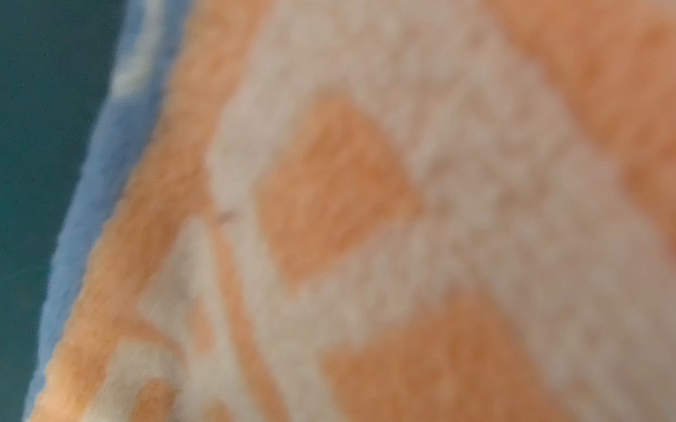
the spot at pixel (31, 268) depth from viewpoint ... 10.2 cm
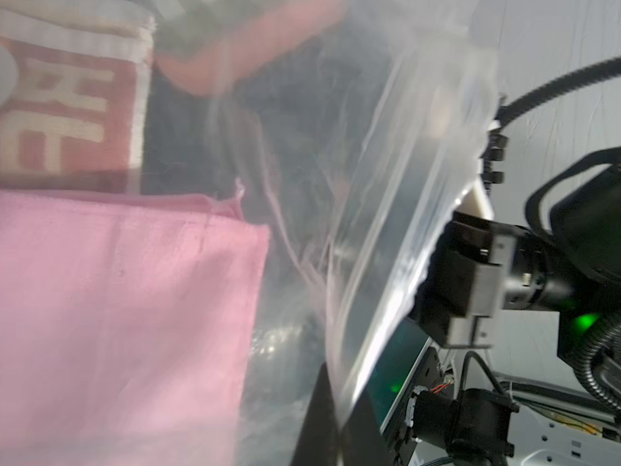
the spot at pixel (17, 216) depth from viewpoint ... 16.2 cm
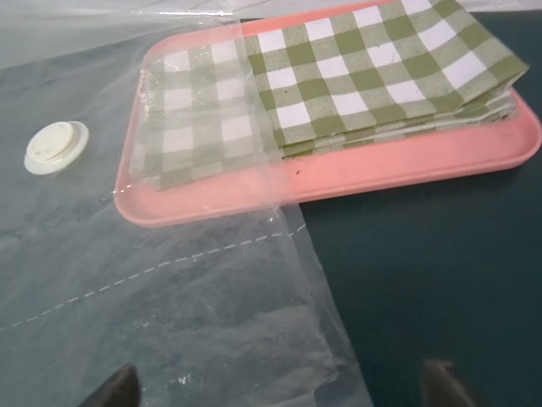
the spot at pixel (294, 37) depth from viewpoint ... 31.3 cm
